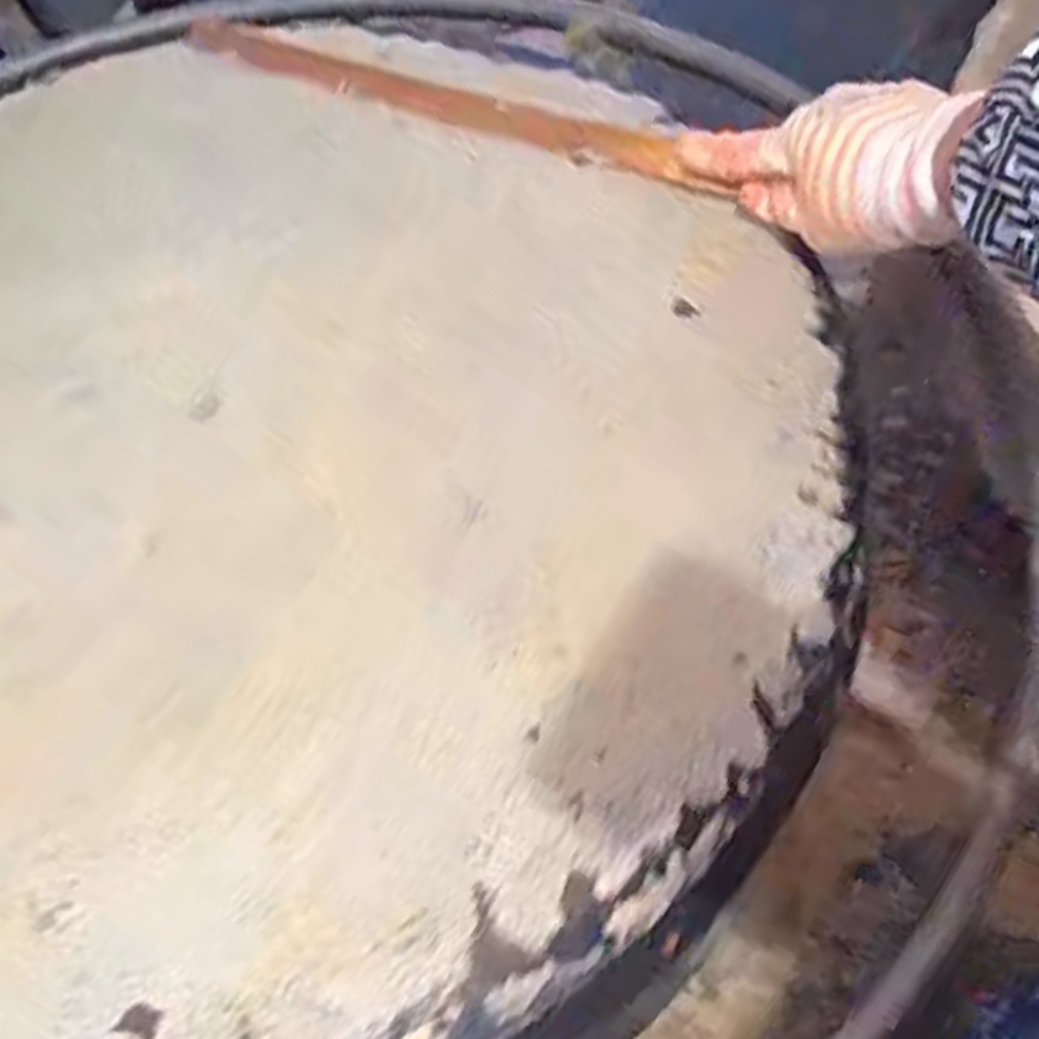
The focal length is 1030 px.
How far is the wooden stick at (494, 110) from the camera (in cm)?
60.4
